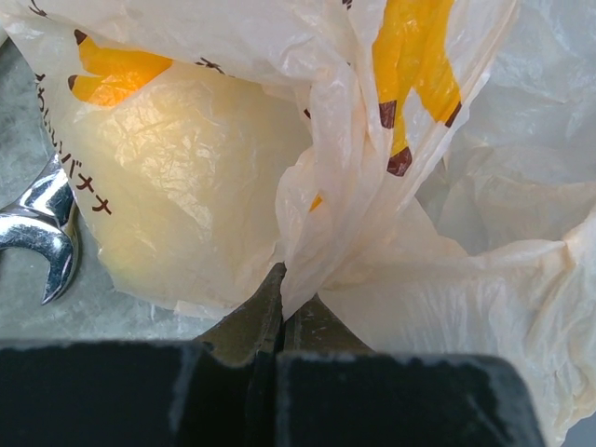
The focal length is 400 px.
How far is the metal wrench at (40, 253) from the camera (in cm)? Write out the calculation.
Physical size ≈ 4.7 cm
Edge pixels: (1, 209), (67, 284)
Apparent size = √((67 - 1)² + (284 - 209)²) = 100 px
Distance = focal length × physical size / apparent size = 400 × 4.7 / 100 = 18.8 cm
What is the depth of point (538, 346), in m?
0.132
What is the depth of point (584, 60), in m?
0.246
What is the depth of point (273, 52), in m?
0.100
